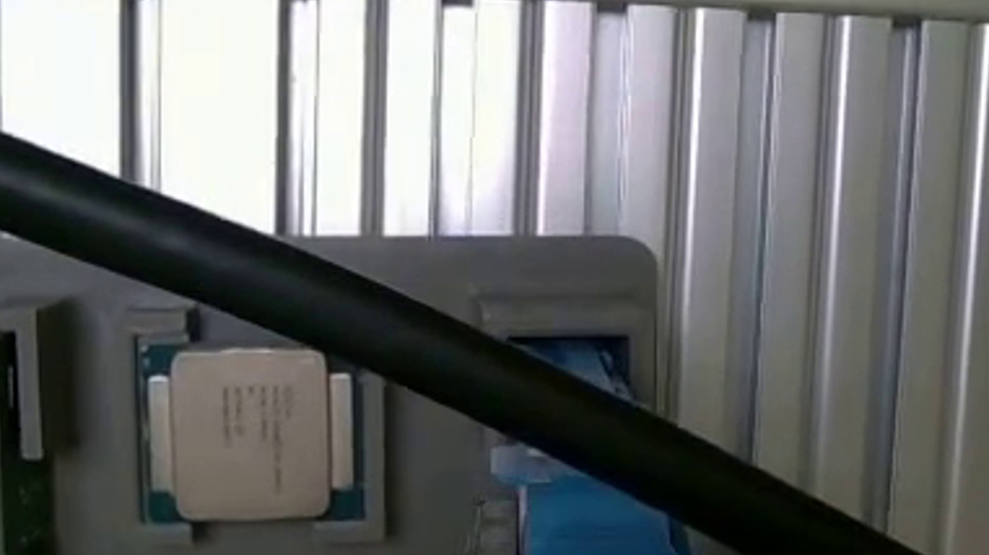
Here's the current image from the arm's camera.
For a 0.049 m opening, is the square silver CPU chip narrow enough? Yes or no? Answer: Yes.
please estimate depth for the square silver CPU chip
Reply in plain English. Answer: From the lens, the square silver CPU chip is about 0.246 m away.
